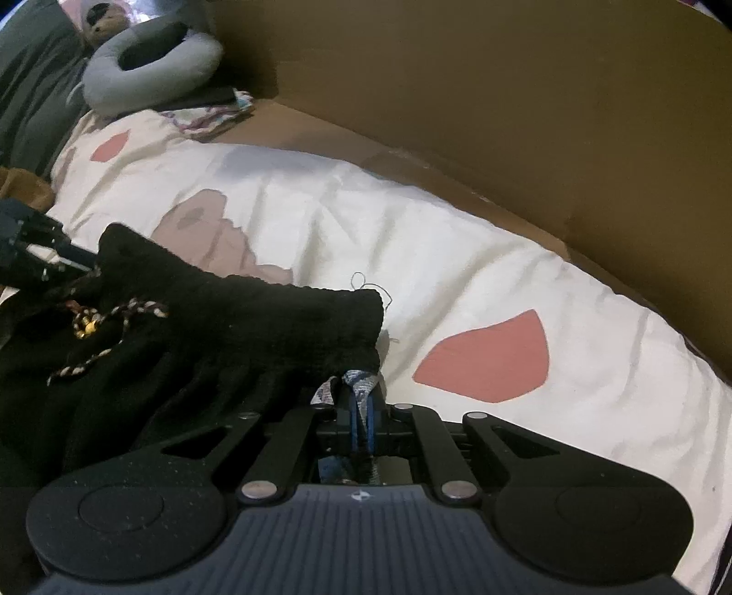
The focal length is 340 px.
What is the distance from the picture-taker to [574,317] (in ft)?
0.598

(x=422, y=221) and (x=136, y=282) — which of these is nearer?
(x=136, y=282)

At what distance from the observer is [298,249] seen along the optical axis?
0.772ft

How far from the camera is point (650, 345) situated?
15.7 centimetres

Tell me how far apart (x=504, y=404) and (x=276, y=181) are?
255 mm

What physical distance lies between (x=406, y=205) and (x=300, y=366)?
0.161 meters

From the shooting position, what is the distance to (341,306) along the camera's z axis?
6.13 inches

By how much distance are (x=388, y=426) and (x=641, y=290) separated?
0.748ft

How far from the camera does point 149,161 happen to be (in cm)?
37.4

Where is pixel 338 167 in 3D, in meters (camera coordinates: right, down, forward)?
(-0.023, -0.136, 0.300)

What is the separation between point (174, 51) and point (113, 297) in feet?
1.621

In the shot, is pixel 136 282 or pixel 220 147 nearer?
pixel 136 282

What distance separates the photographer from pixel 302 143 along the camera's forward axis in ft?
1.295

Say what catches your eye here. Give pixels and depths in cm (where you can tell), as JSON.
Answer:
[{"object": "dark cushion", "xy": [28, 92]}, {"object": "brown cardboard wall", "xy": [503, 115], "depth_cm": 21.9}, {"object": "grey neck pillow", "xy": [151, 69], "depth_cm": 35.7}, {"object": "white bedsheet", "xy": [412, 256], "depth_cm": 22.3}, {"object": "patterned cloth", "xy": [215, 115], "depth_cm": 43.7}]

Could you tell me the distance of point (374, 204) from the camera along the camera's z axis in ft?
0.843

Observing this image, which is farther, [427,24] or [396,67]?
[396,67]

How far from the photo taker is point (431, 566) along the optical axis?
3.9 centimetres

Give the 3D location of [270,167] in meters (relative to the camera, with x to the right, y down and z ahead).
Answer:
(-0.089, -0.140, 0.300)
